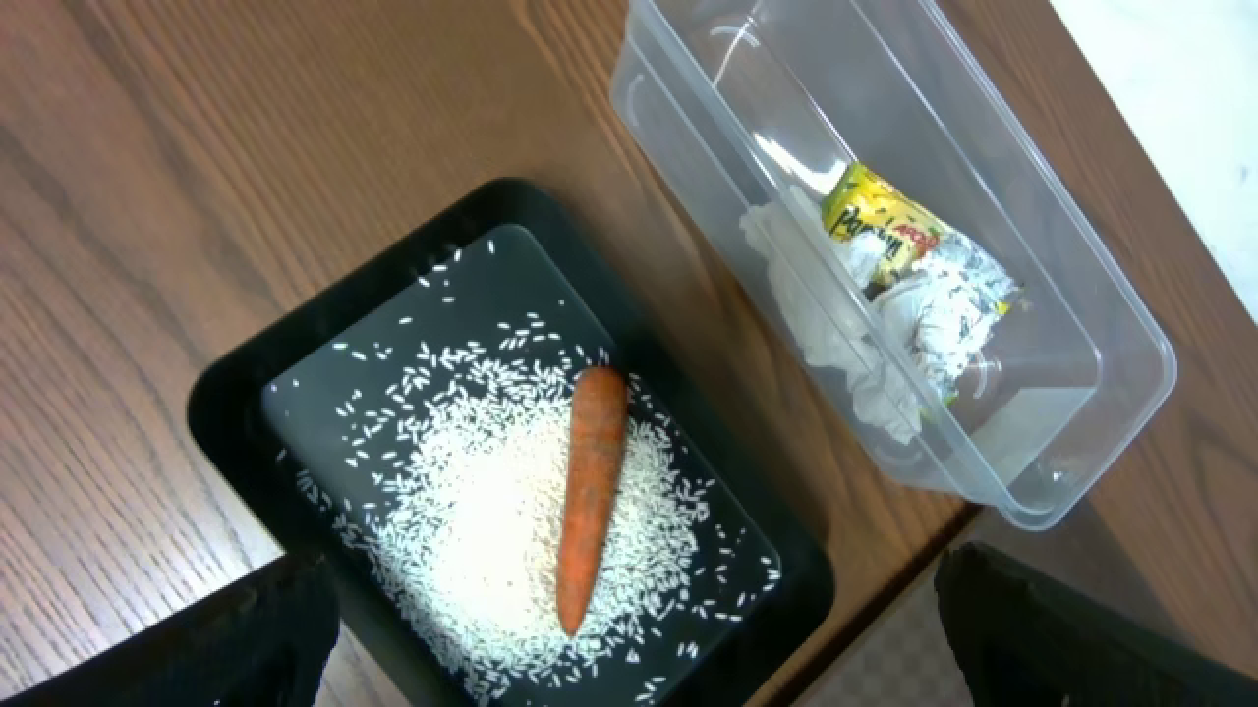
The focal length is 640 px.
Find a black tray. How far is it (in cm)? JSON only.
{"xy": [242, 403], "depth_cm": 29.4}
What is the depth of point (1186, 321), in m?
0.454
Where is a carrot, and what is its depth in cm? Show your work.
Position in the image: (600, 399)
Edge pixels: (580, 624), (603, 368)
Size in pixels = √((603 - 580)² + (624 - 368)²) = 257 px
Real size ≈ 12.6 cm
Distance from the camera = focal length · real size / size in pixels = 640 · 12.6 / 257 = 31.4 cm
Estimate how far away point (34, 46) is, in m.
0.296
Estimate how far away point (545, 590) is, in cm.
32.0
